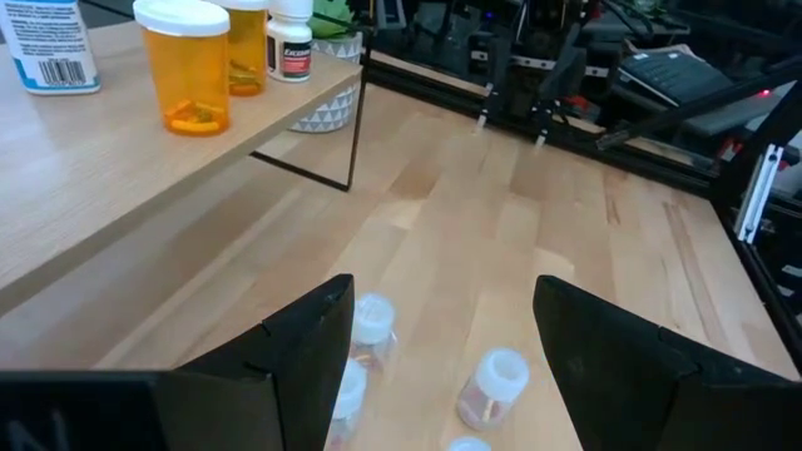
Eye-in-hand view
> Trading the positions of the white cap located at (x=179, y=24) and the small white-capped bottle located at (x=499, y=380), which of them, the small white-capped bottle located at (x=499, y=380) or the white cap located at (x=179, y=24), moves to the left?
the small white-capped bottle
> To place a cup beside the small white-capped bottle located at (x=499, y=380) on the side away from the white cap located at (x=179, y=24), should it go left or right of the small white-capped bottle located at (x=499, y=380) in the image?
right
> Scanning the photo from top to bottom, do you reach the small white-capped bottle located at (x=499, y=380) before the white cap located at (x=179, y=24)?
no
